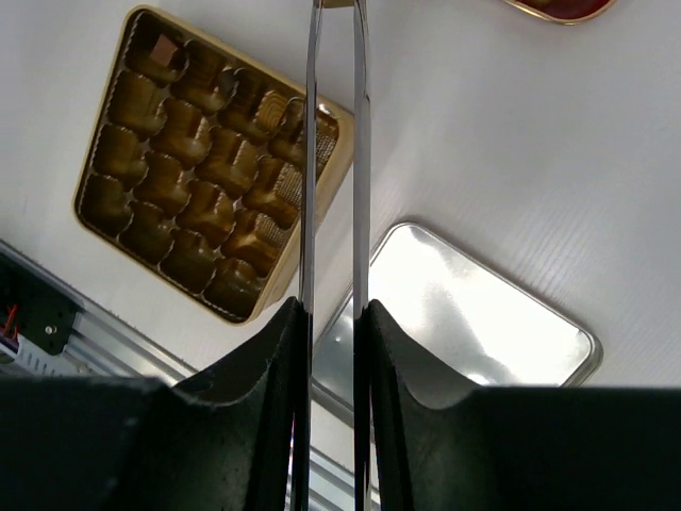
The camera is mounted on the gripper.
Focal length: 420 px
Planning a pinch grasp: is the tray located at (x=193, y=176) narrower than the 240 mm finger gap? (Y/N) Y.
